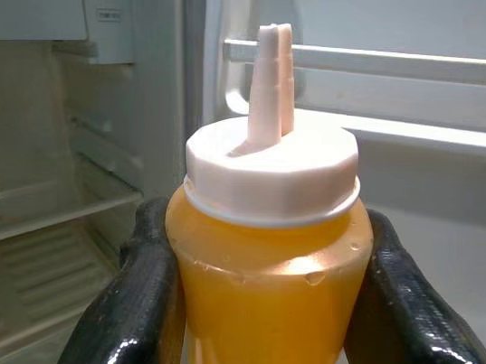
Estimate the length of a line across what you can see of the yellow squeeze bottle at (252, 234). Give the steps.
Real size ≈ 4.0 cm
Opposite edges: (172, 245), (368, 219)
Size in pixels = √((368 − 172)² + (245 − 219)²) = 198 px
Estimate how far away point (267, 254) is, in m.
0.062
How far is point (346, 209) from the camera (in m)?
0.066
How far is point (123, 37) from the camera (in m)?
0.396
